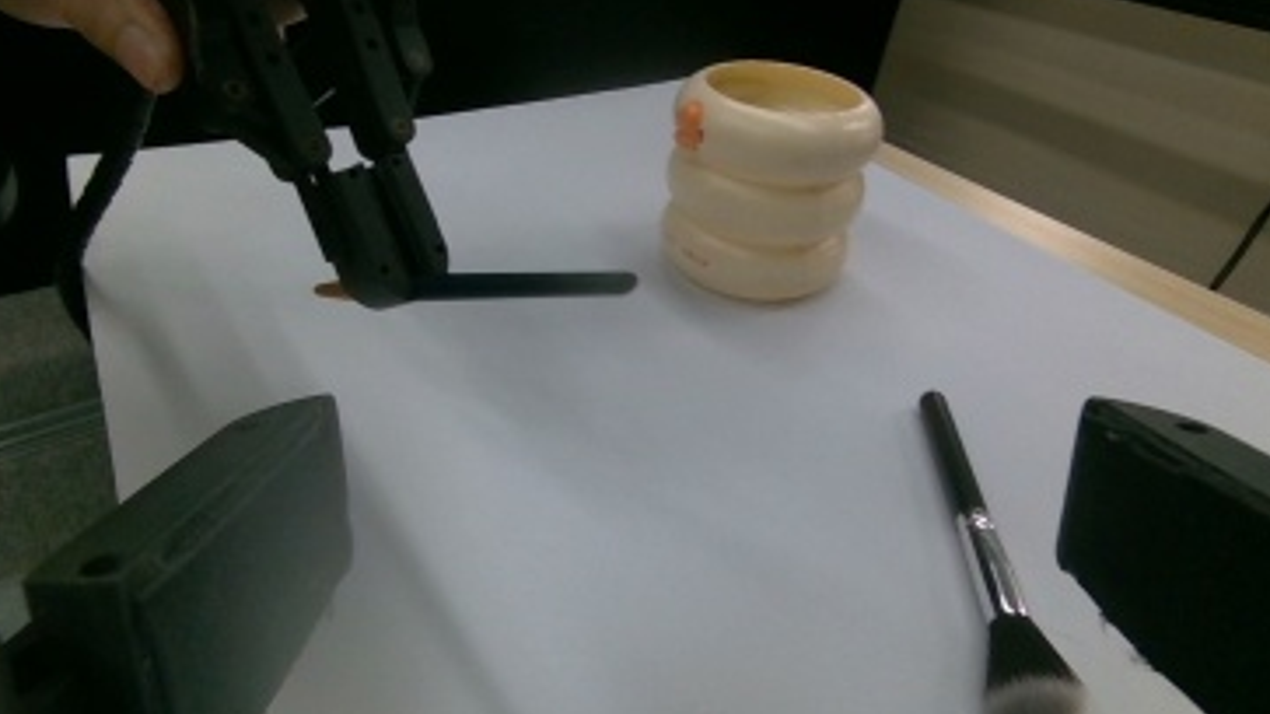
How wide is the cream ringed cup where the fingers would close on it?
9.3 cm

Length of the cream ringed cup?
13.2 cm

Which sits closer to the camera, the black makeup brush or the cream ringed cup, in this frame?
The black makeup brush

